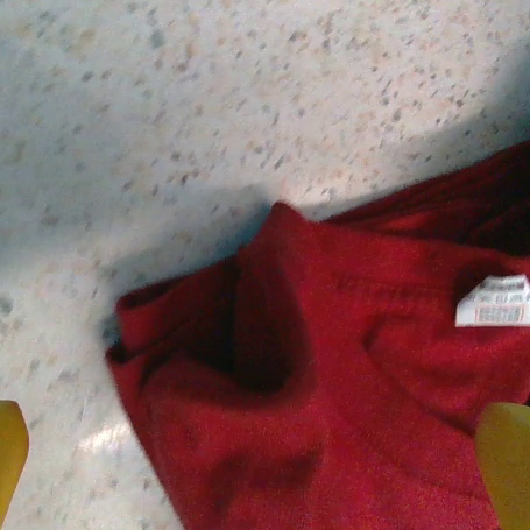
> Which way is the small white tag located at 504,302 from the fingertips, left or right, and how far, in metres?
My estimate is 0.08 metres to the right.
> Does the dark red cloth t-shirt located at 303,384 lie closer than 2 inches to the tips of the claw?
yep
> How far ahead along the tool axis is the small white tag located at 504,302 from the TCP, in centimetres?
5 centimetres from the fingertips.
